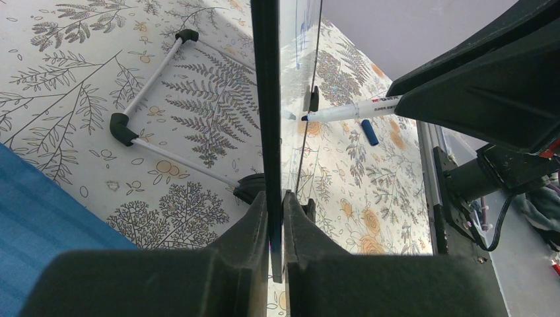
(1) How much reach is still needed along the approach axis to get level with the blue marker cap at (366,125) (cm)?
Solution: 24.4
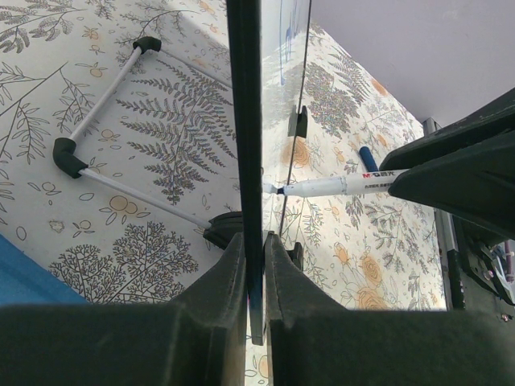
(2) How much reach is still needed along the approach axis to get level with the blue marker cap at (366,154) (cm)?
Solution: 24.1
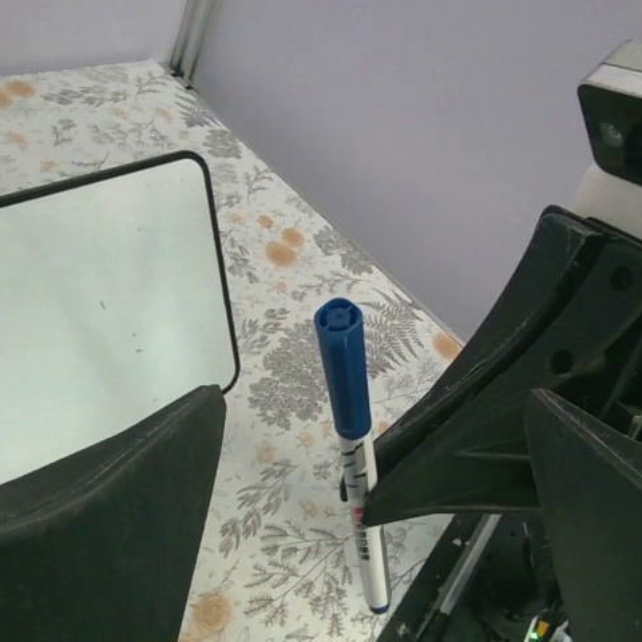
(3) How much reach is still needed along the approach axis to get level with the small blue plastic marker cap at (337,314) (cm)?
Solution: 1.6
